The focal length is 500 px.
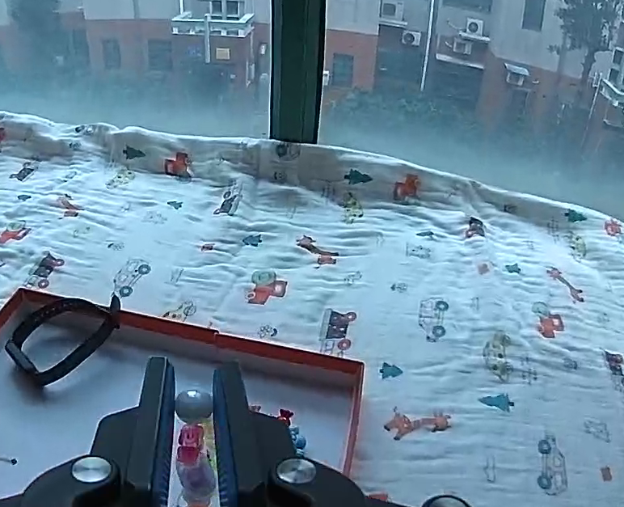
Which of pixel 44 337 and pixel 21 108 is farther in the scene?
pixel 21 108

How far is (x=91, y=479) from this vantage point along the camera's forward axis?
65mm

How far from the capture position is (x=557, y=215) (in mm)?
561

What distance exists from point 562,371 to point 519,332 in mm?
58

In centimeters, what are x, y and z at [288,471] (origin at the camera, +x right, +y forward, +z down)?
(-0.2, 7.4, 3.5)

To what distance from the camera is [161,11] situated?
519 millimetres

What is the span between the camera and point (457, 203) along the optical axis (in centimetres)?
57.4

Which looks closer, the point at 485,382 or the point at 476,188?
the point at 485,382

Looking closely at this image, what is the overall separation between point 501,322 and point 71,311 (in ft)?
1.264

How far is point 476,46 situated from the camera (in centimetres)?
50.4

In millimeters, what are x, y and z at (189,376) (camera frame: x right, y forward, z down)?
(-92, 369, 96)

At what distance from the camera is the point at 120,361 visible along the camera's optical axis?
0.371 meters

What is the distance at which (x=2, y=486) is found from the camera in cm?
26.7

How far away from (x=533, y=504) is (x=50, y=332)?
0.416m

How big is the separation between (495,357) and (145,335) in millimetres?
303

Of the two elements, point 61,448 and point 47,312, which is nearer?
point 61,448

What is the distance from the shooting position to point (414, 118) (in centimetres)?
56.8
